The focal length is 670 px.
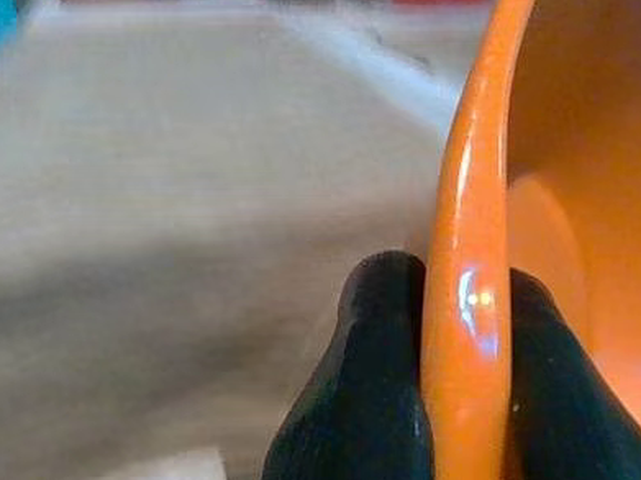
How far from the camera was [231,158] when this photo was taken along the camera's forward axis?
23.5cm

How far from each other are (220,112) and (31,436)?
142 mm

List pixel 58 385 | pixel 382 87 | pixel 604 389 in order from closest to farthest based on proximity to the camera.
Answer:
pixel 604 389, pixel 58 385, pixel 382 87

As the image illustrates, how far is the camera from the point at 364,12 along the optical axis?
0.448m

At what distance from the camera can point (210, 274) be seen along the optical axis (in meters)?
0.200

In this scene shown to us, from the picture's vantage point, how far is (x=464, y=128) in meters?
0.071

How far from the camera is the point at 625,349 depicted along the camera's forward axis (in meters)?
0.183

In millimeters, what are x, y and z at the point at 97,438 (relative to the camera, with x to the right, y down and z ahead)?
(-67, 60, 208)

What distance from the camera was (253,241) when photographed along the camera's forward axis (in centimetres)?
20.0

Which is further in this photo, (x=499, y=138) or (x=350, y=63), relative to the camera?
(x=350, y=63)

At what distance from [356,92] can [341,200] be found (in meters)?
0.108

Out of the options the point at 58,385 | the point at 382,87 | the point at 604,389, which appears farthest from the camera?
the point at 382,87

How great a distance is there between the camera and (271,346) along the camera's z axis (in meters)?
0.217

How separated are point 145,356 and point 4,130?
117 millimetres

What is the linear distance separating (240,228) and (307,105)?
0.333 ft

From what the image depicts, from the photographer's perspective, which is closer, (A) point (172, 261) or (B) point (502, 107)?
(B) point (502, 107)

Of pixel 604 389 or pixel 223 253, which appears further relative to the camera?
pixel 223 253

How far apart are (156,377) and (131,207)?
2.07 inches

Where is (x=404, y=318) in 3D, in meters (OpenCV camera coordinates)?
(0.009, 0.008, 0.070)

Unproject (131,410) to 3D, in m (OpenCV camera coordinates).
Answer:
(-0.058, 0.053, 0.211)

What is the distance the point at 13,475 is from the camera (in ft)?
0.641

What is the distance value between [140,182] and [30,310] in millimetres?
55

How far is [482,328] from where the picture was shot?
63 millimetres
